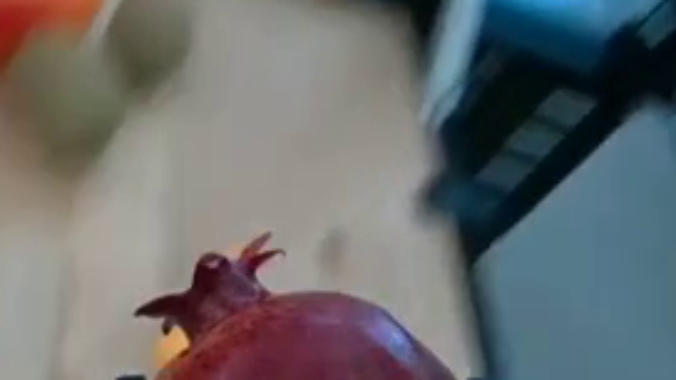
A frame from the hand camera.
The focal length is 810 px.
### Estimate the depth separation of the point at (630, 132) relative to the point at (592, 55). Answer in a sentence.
That's about 1910 mm.

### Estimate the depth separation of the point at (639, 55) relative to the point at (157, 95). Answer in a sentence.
That's about 256 mm.

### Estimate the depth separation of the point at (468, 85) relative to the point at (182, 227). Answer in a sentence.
That's about 305 mm.

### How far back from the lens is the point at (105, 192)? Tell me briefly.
Roughly 414 mm.

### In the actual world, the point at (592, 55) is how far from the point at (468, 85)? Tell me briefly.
114 mm

